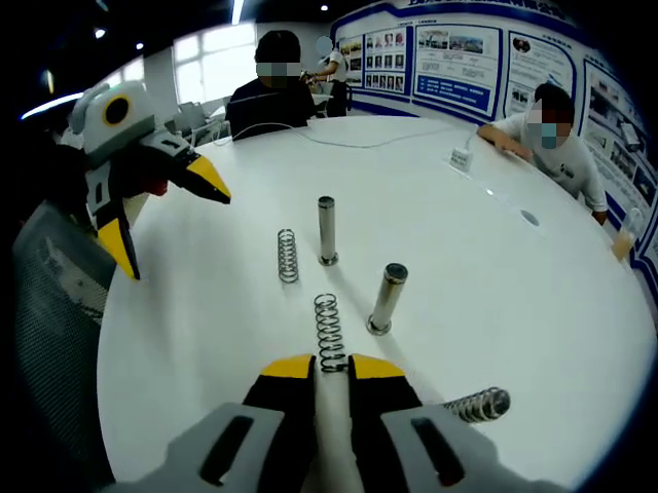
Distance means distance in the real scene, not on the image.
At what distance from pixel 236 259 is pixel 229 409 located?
0.501 ft

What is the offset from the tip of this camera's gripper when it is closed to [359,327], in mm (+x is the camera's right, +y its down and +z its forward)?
(14, -12, 14)

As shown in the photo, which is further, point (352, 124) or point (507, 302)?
point (352, 124)

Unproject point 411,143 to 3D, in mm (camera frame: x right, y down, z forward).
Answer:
(188, -263, 445)

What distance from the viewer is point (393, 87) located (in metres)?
2.310

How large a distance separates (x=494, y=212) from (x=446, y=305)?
199mm

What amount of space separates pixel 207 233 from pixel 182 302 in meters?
0.092

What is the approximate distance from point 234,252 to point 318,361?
12.9 centimetres

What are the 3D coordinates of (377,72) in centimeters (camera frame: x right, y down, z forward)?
(68.3, -275.1, 238.2)

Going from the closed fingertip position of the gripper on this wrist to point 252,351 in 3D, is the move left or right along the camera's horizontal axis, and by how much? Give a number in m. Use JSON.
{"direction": "left", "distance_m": 0.057}

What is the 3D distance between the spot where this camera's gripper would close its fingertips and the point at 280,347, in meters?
0.038

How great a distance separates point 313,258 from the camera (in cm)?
18.5

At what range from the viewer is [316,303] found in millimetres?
152

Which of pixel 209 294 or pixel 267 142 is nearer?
pixel 209 294

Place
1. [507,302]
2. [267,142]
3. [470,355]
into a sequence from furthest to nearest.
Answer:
[267,142]
[507,302]
[470,355]

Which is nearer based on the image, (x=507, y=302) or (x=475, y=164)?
(x=507, y=302)

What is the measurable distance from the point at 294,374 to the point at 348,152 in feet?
1.263

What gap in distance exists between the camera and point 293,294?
6.27 inches

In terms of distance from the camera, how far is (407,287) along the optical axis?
0.162 meters

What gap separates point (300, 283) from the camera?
6.55 inches

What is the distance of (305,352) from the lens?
4.96 inches

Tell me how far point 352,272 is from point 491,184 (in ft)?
1.149

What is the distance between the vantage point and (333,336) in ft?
0.442

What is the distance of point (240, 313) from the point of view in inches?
5.74

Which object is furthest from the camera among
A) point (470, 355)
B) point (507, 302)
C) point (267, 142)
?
point (267, 142)

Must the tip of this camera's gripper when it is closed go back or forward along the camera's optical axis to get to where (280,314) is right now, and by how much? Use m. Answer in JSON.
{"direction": "forward", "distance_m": 0.021}

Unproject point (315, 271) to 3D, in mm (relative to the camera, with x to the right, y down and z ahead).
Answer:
(-14, 15, 174)
